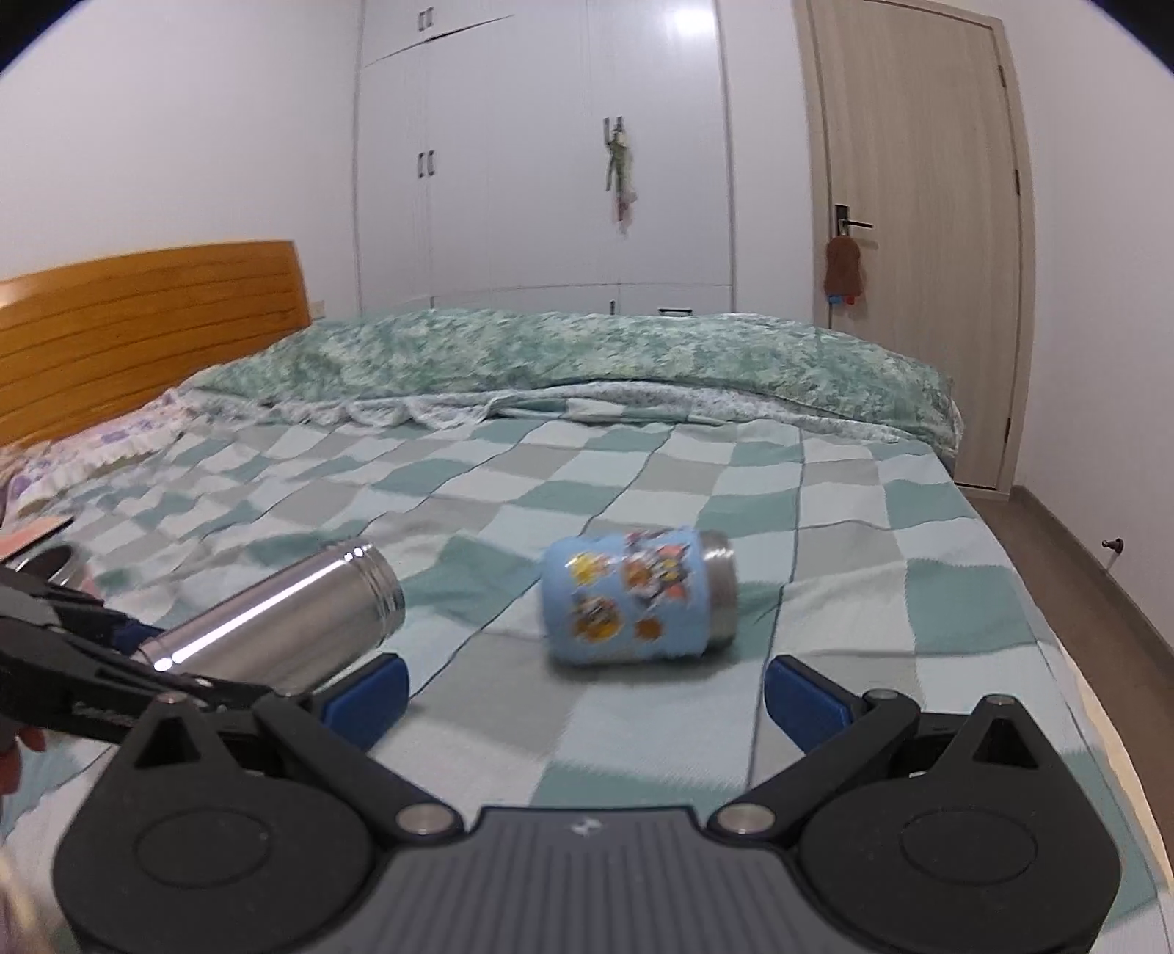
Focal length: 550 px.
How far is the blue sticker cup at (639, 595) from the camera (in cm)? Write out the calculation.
Actual span ≈ 11.7 cm
Edges: (539, 603), (737, 589)
Span in the image = √((737 − 539)² + (603 − 589)²) = 198 px
Distance = focal length × actual span / span in the image = 550 × 11.7 / 198 = 32.5 cm
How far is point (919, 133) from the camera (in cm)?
133.6
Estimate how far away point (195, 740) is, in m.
0.062
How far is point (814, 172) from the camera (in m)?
1.555
